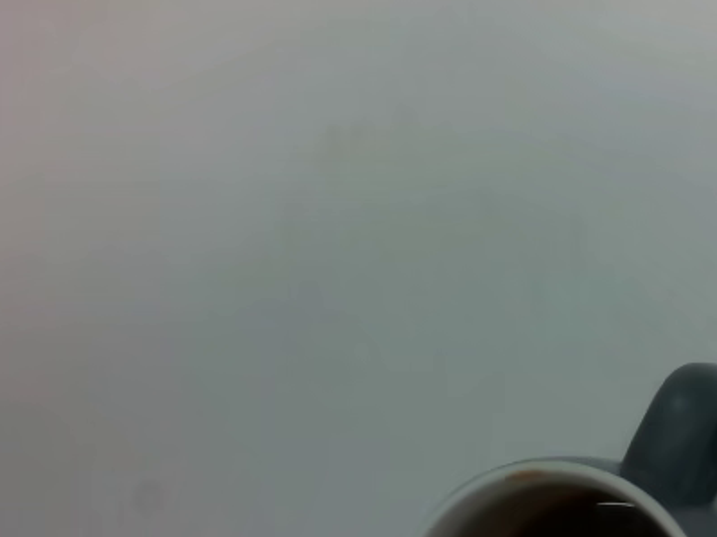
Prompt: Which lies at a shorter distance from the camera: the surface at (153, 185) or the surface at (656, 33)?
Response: the surface at (656, 33)

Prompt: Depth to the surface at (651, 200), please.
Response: 13.9 inches

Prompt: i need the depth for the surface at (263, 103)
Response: 17.0 inches

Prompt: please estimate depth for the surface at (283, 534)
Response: 14.8 inches

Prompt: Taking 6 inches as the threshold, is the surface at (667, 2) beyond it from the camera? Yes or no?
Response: yes

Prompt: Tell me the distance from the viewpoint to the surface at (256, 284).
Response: 16.1 inches

